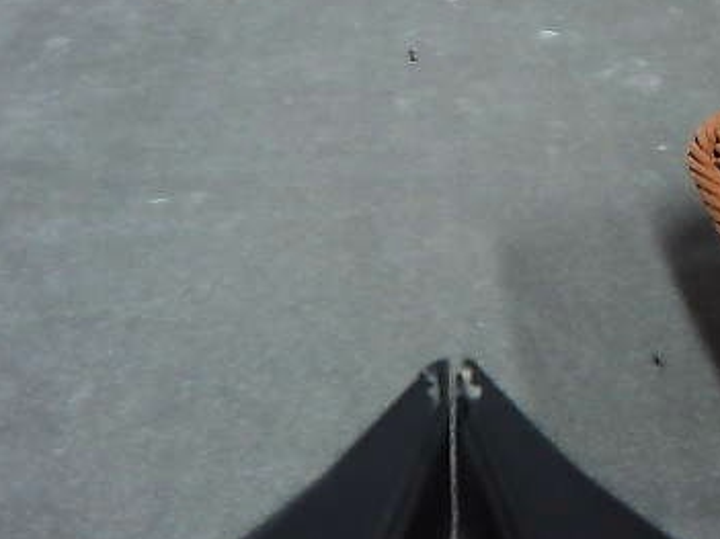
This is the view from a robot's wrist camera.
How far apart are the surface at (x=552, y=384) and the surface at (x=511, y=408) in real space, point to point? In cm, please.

about 18.8 centimeters

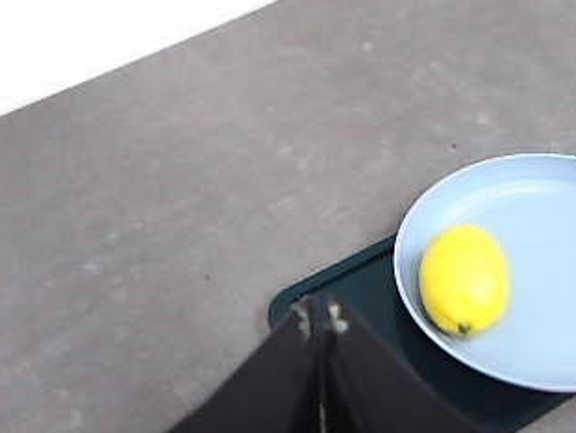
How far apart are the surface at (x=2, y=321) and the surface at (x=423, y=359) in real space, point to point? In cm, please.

about 29.6 centimeters

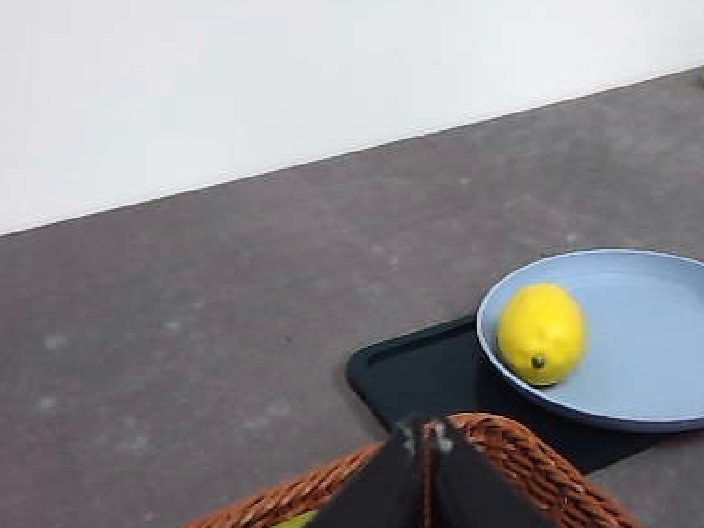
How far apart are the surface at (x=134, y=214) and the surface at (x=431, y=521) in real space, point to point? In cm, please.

about 72.1 centimeters

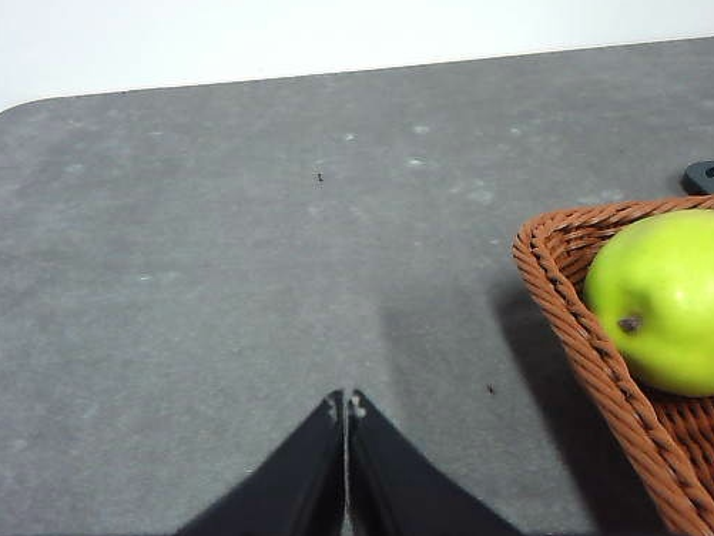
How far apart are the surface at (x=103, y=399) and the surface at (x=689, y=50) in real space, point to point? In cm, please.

about 70.4 centimeters

